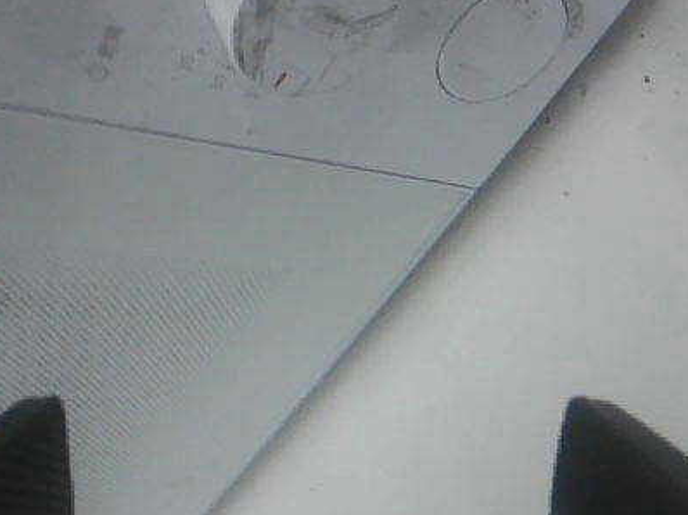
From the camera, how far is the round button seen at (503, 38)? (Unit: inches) 8.5 in
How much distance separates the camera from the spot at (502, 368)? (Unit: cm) 27.3 cm
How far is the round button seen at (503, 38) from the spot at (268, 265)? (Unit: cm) 9.2 cm
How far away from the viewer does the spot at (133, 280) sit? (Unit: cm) 23.7 cm
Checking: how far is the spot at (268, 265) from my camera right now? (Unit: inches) 10.0 in
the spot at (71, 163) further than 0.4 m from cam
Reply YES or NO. NO
